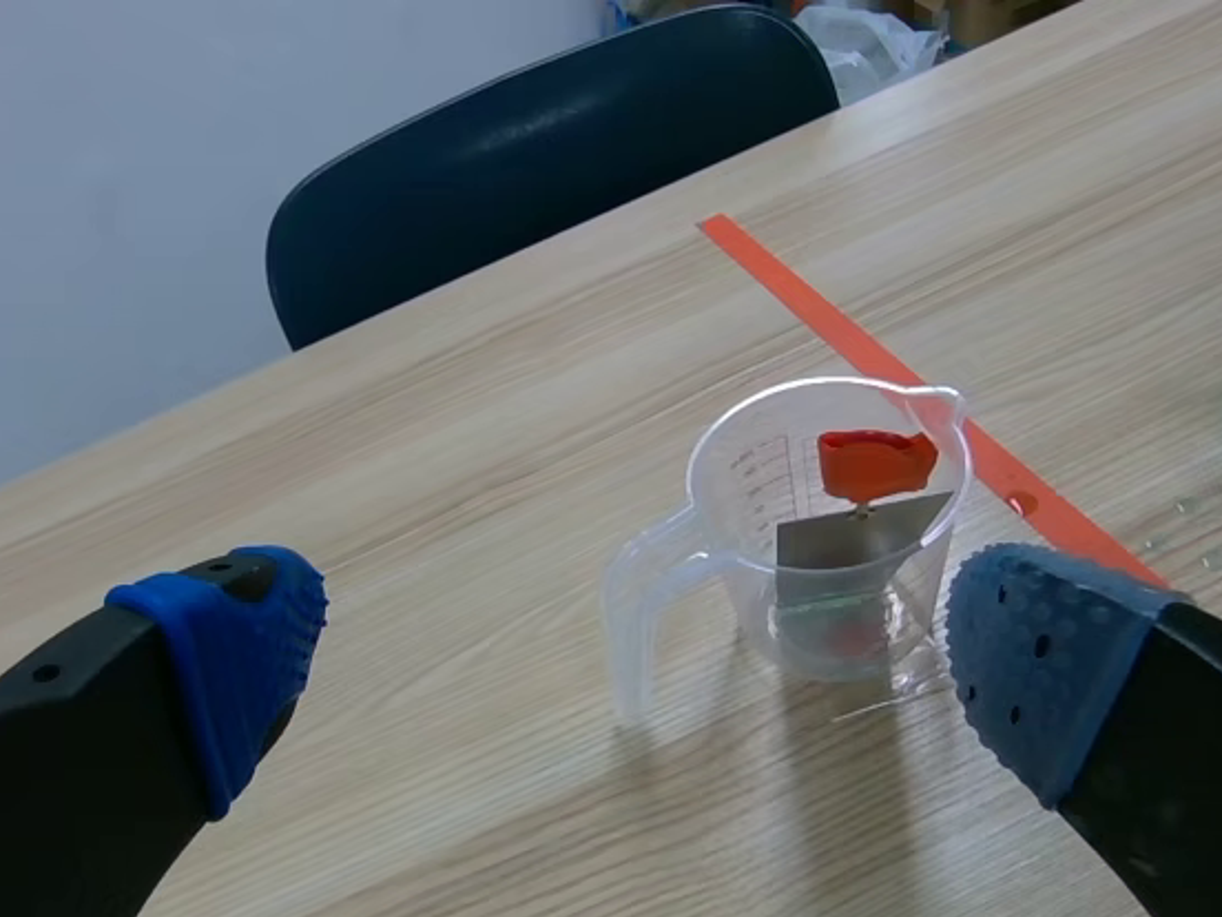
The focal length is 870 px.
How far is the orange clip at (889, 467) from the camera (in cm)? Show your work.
Physical size ≈ 2.2 cm
Opposite edges: (820, 467), (933, 467)
Size in the image = 933 − 820 = 113 px
Distance from the camera = focal length × physical size / size in the image = 870 × 2.2 / 113 = 16.9 cm
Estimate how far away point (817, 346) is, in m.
0.465
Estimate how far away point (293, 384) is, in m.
0.578
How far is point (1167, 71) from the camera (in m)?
0.550
